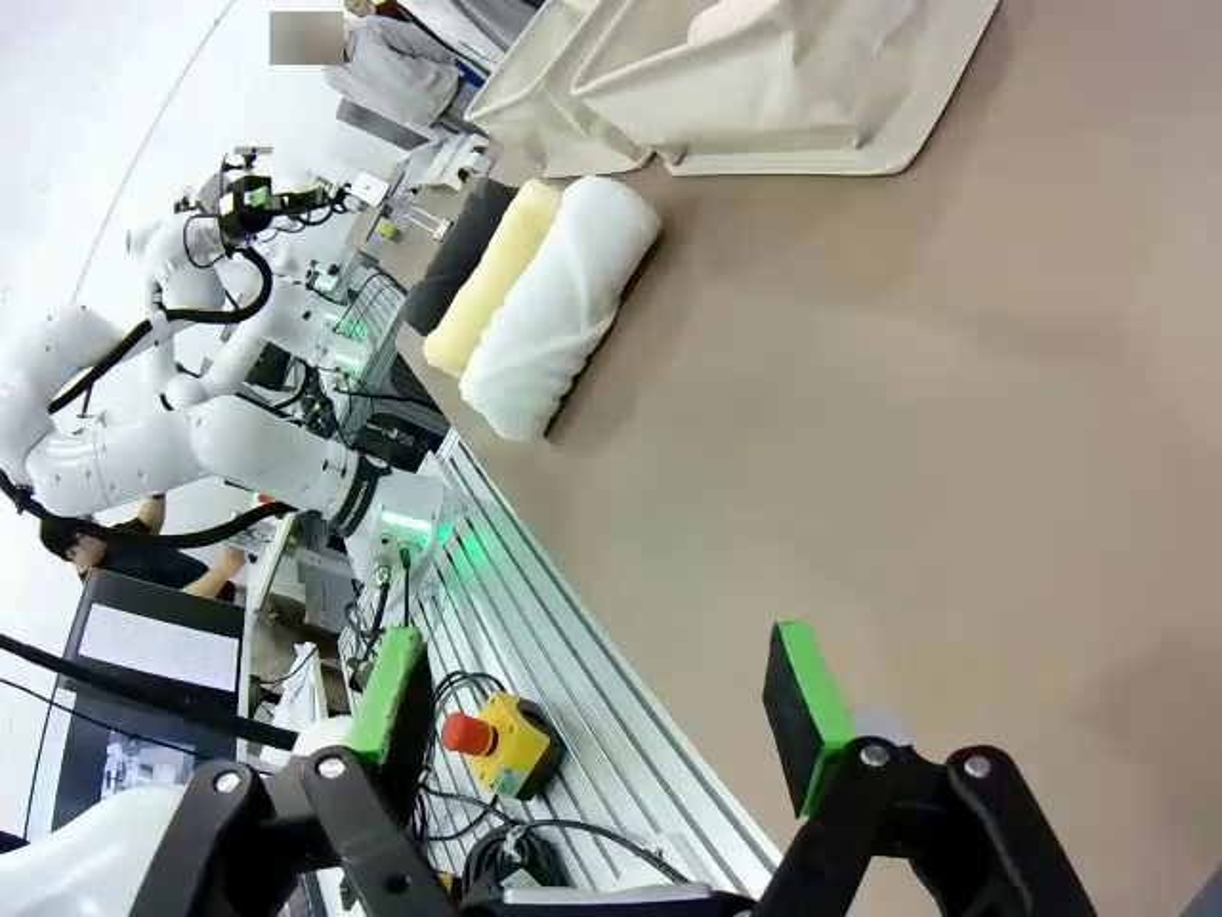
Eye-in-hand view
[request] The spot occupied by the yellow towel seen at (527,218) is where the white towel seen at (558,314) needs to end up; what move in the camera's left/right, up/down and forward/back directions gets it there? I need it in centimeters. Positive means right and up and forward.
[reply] (-3.9, 12.1, 11.6)
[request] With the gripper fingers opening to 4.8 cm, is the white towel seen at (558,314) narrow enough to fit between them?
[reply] No
